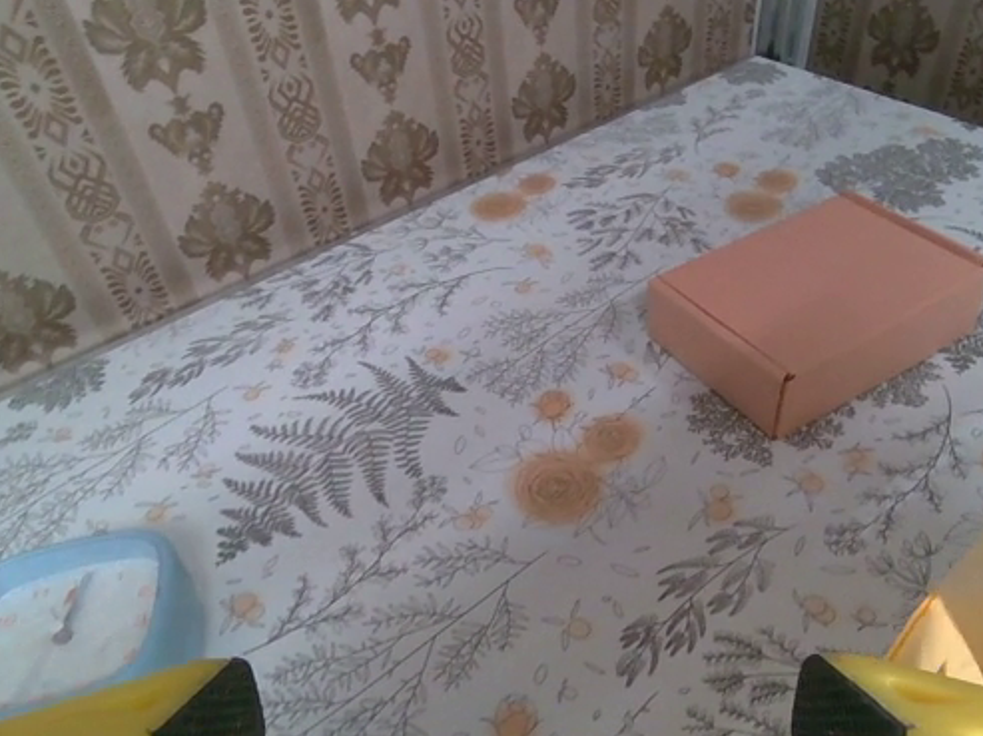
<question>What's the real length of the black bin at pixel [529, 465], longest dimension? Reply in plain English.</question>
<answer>I don't see a black bin.</answer>
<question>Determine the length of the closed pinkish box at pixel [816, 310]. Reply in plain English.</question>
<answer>From one end to the other, the closed pinkish box at pixel [816, 310] is roughly 16.1 centimetres.</answer>
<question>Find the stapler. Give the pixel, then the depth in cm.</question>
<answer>I don't see the stapler anywhere in the frame.</answer>
